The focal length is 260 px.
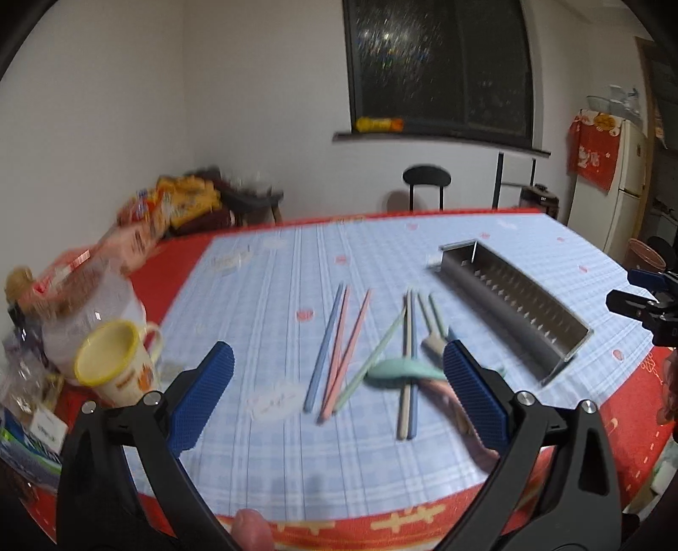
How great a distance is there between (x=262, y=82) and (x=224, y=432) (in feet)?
4.500

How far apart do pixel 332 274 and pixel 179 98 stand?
1223 millimetres

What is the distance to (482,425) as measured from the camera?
66 millimetres

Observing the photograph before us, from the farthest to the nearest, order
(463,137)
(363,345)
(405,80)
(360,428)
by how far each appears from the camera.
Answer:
(463,137) > (405,80) > (363,345) > (360,428)

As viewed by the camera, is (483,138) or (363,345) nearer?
(363,345)

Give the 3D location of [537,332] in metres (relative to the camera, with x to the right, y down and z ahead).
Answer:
(0.237, 0.072, 0.239)

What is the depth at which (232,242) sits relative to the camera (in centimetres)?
58.8

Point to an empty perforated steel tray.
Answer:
[513,299]

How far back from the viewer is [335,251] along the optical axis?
0.516 meters

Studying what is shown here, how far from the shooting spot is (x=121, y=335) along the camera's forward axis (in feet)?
0.702

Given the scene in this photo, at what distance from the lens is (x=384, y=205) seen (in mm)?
1415

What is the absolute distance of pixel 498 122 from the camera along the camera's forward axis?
131.6cm

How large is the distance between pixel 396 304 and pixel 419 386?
0.141 meters

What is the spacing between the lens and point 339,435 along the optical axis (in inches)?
8.27

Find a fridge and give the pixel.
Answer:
[623,190]

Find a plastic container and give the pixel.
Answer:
[88,308]

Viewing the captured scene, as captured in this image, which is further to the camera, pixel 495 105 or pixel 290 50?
pixel 495 105

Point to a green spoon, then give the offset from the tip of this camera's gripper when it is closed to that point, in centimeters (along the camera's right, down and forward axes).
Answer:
[398,368], offset (6.0, 6.3, 11.6)

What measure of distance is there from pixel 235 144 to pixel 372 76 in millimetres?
820

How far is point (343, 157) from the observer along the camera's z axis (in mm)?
1255

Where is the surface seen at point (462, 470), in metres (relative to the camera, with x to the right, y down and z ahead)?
(0.109, 0.176, 0.162)

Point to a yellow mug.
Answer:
(114,368)
